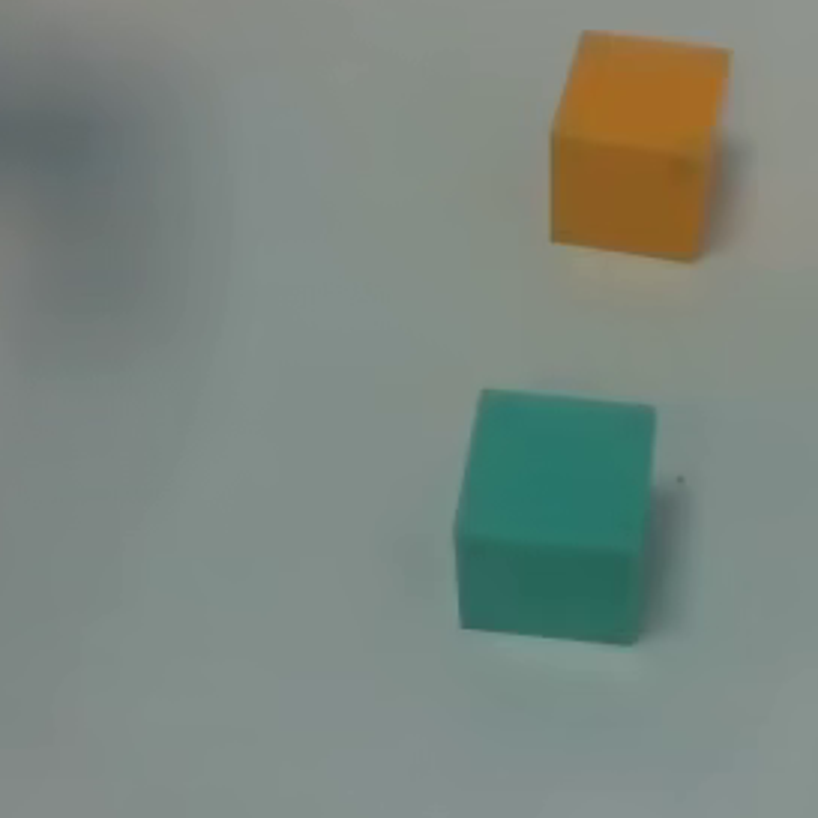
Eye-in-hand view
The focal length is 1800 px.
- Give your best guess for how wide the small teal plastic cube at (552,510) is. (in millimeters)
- 41 mm
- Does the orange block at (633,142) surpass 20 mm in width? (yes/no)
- yes
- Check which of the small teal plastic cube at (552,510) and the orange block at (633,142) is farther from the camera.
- the orange block
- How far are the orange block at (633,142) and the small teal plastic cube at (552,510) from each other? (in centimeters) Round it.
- 12 cm
